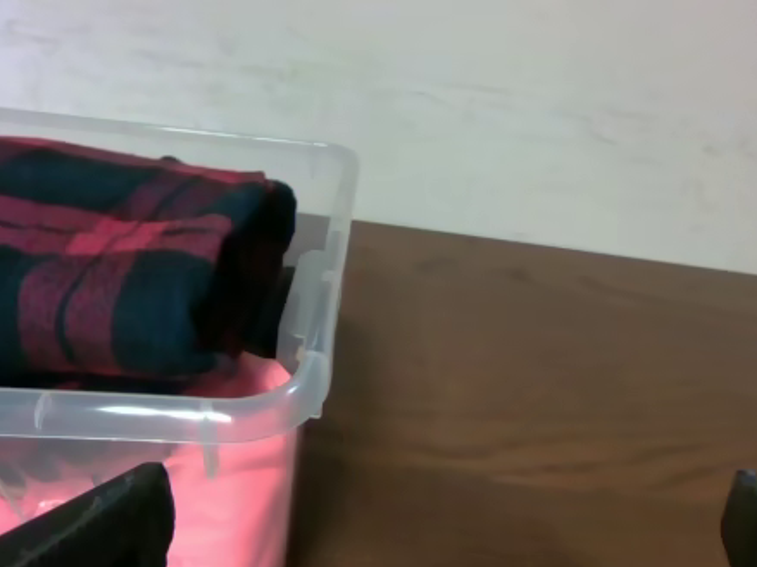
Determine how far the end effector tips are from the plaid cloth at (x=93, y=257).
0.145 m
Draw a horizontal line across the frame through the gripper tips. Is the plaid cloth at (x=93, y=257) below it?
no
